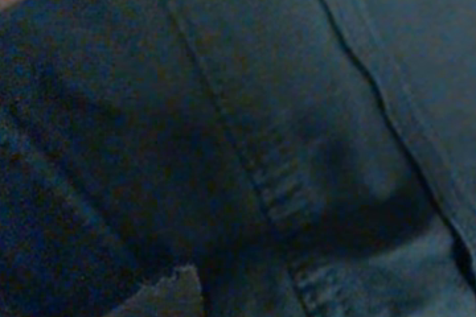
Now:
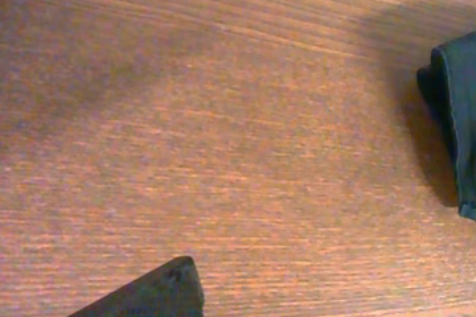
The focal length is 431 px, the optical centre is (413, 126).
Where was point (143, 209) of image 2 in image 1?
out of view
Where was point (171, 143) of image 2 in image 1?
out of view
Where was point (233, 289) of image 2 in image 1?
out of view
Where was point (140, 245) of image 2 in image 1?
out of view
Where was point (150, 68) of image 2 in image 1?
out of view
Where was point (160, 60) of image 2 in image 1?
out of view
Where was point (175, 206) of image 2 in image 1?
out of view
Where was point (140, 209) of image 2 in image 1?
out of view
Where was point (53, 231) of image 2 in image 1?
out of view
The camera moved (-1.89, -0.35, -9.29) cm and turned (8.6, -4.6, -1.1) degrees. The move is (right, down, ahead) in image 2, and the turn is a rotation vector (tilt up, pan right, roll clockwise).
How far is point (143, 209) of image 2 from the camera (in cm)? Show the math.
Same point in image 1: out of view, so can't triangulate
Estimated depth ≈ 18.9 cm
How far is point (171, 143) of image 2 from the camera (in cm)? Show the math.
Same point in image 1: out of view, so can't triangulate
Estimated depth ≈ 20.2 cm
